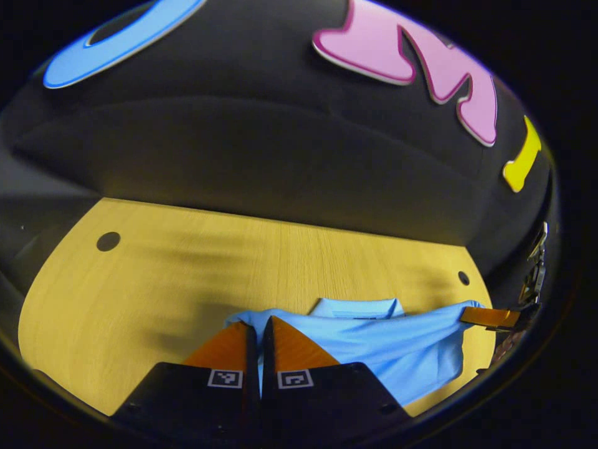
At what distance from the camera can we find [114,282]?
0.199 metres

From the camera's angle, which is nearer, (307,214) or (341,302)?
(341,302)

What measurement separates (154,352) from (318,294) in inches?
10.17

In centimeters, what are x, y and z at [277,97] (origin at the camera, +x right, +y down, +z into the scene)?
(-1.4, -14.6, 16.3)

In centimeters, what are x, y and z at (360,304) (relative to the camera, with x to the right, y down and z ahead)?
(10.4, 14.2, 28.6)

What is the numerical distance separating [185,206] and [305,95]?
30.4 centimetres

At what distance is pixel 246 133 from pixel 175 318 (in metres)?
0.284

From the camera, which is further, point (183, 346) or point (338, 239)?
point (338, 239)

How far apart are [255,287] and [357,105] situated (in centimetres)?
30.3

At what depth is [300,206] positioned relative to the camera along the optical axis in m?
0.322

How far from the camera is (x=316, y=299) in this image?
0.942 ft

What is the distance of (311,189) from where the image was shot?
0.938ft

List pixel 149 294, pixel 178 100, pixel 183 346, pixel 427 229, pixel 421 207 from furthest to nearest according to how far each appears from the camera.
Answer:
1. pixel 427 229
2. pixel 421 207
3. pixel 149 294
4. pixel 183 346
5. pixel 178 100

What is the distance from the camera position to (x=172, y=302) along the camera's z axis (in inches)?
8.57

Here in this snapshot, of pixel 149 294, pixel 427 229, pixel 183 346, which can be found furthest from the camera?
pixel 427 229

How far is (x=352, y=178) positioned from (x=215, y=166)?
0.610ft

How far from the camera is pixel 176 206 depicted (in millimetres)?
351

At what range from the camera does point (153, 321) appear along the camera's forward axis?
0.184m

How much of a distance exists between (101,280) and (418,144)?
528mm

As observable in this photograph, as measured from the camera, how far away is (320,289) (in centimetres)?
30.3

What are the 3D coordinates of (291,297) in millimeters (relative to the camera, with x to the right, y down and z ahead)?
(-7, 123, 280)

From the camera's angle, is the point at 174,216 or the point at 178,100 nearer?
the point at 178,100

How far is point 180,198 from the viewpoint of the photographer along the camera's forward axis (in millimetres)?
304
